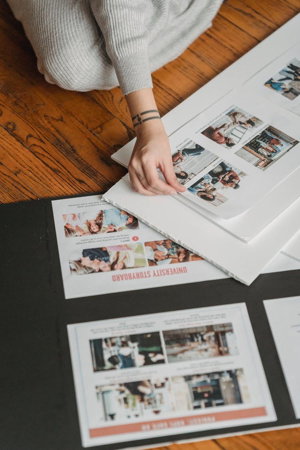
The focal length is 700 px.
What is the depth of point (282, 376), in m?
1.032
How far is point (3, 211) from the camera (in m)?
1.185
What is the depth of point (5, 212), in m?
1.184
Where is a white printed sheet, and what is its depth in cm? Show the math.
Location: (167, 375)
Edges: (75, 382), (262, 368)
Apparent size = sqrt((262 - 75)^2 + (382 - 368)^2) = 188 px
Physical size: about 27.5 cm
Distance = focal length * physical size / apparent size = 700 * 27.5 / 188 = 102.4 cm
